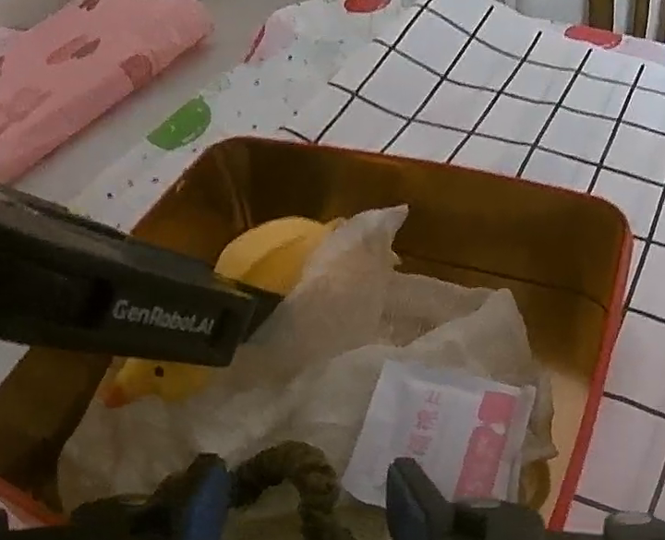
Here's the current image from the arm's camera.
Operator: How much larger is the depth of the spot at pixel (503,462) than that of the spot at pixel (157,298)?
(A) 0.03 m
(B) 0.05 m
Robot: B
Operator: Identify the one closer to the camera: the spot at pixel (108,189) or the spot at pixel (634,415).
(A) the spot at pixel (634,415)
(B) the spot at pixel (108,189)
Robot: A
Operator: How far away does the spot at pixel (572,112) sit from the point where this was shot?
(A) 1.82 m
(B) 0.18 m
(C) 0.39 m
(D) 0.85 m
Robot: C
